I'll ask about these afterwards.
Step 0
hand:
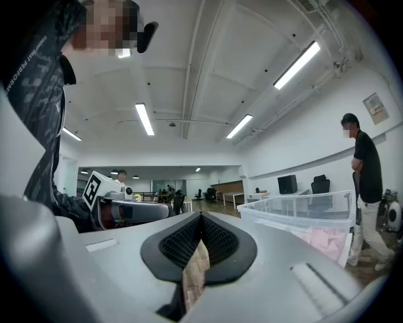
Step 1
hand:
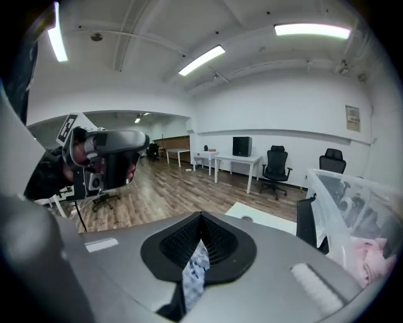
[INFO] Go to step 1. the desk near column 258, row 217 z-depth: 0.42 m.
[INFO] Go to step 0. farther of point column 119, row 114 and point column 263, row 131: Point column 263, row 131.
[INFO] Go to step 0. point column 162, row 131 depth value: 3.63 m.
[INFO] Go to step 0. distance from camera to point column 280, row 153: 2.65 m.
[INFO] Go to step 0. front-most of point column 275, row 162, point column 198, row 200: Point column 275, row 162.
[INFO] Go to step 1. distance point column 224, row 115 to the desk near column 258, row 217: 3.10 m.
